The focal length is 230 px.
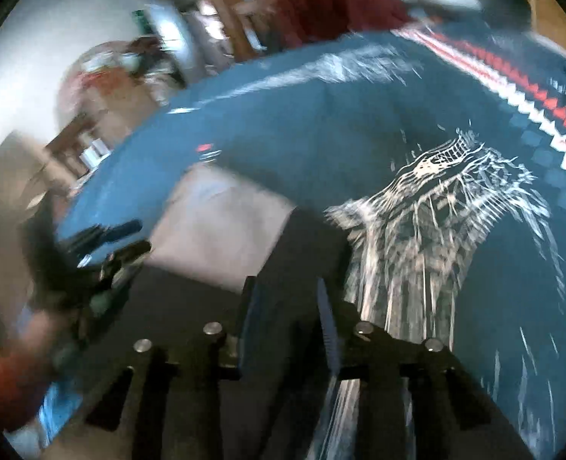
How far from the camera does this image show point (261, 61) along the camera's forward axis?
77.2cm

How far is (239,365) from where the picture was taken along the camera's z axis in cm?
6.7

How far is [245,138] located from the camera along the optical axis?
1.198ft

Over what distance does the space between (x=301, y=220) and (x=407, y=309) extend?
11.3 cm

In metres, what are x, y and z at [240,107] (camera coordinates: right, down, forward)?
(-0.097, -0.278, 0.475)

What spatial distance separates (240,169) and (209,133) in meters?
0.200

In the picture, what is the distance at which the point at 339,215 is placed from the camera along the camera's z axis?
210 mm

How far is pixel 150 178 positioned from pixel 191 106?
385mm

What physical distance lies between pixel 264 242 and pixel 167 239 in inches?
4.43

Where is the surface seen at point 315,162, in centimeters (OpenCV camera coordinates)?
(3.8, -7.9, 26.4)

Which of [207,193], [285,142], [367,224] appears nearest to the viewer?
[367,224]

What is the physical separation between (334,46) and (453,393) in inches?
36.65

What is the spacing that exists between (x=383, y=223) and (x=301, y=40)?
1.267 m

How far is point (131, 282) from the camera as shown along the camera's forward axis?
0.206 m

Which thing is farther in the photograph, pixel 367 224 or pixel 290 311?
pixel 367 224

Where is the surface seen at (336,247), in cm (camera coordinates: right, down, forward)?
(4.3, 1.4, 18.5)

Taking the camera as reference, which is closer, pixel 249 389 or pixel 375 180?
pixel 249 389

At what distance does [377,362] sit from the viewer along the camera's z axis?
63 mm

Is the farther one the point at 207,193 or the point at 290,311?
the point at 207,193

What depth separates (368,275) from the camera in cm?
17.1

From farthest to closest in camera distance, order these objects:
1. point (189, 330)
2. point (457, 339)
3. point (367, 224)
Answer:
point (367, 224) > point (189, 330) > point (457, 339)

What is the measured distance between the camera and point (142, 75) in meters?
1.445

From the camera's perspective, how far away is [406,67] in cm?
35.1
